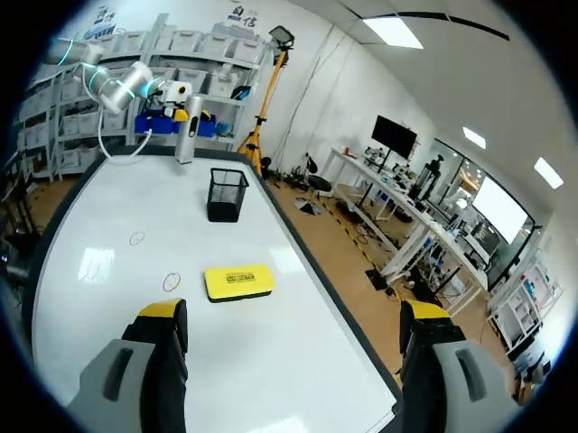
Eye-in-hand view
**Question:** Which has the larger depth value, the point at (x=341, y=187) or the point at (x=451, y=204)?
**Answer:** The point at (x=341, y=187)

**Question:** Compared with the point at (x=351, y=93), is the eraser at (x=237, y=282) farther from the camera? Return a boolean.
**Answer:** False

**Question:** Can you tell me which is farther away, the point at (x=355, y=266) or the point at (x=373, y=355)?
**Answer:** The point at (x=355, y=266)

